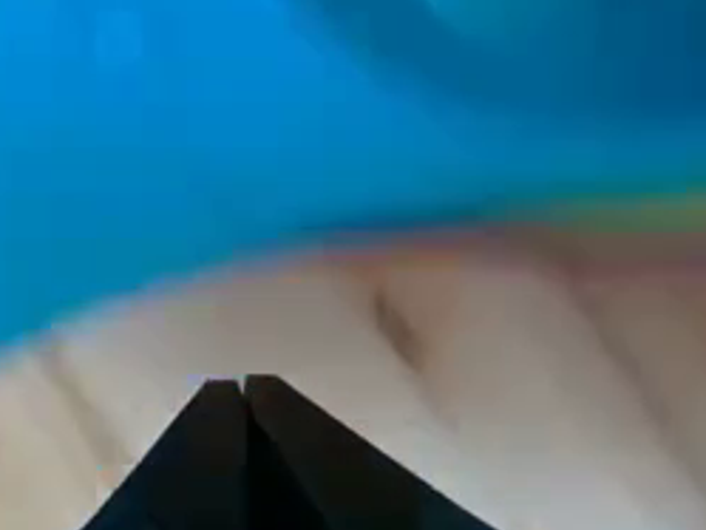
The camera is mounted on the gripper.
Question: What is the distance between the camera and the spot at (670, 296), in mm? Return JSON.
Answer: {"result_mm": 136}

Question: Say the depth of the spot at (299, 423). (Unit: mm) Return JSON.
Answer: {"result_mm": 91}

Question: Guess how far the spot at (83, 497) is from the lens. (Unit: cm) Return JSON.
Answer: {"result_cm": 16}

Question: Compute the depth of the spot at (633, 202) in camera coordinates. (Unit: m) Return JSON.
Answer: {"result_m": 0.13}

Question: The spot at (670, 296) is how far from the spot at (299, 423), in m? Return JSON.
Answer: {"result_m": 0.07}

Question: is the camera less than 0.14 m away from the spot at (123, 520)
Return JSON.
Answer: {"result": true}

